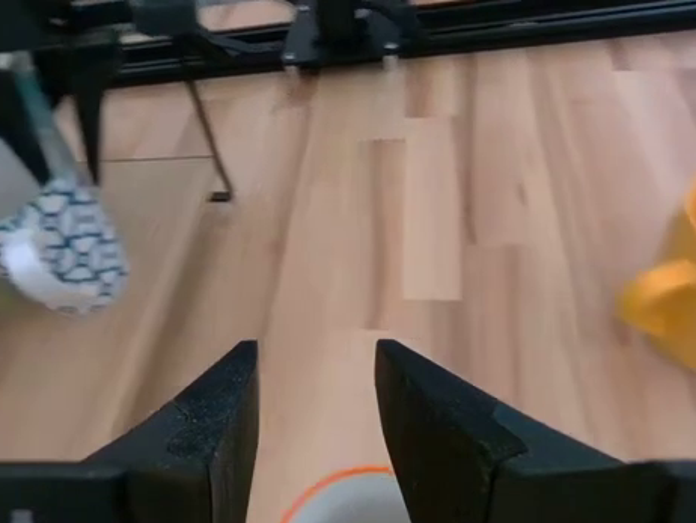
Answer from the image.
Which word, right or left, makes 'the orange-yellow mug at (693, 299) is not to the ___ of the gripper' false from the camera's view?
Right

Someone named the side of the orange-rimmed mug at (348, 510) that the orange-yellow mug at (693, 299) is on and got it right. Which side did they name, right or left?
Right

